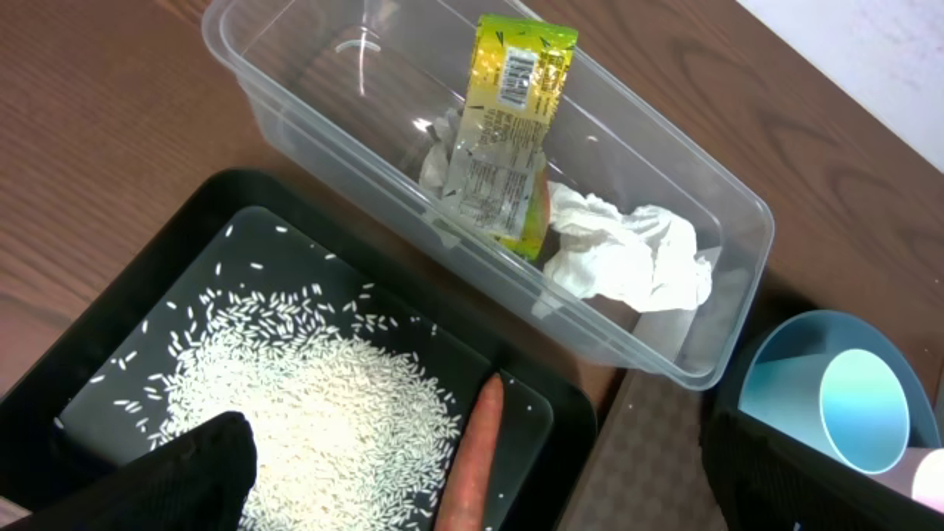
(1) Give the end-effector-frame move to the black tray seen at 67,456, all three parts.
Solution: left: 21.1 cm, down: 12.4 cm, forward: 10.5 cm
(2) To get the tool pointing straight at the orange carrot seen at 460,496, which way do I go and by how much?
Solution: left: 0.8 cm, down: 17.2 cm
(3) which way to nudge the arm for the light blue cup seen at 814,390, left or right
Solution: right
(4) Which way is the white tissue seen at 624,260 from the gripper, left or right?
Solution: right
(5) What forward advance puts the fingertips level with the orange carrot seen at 460,496?
Solution: 12.1 cm
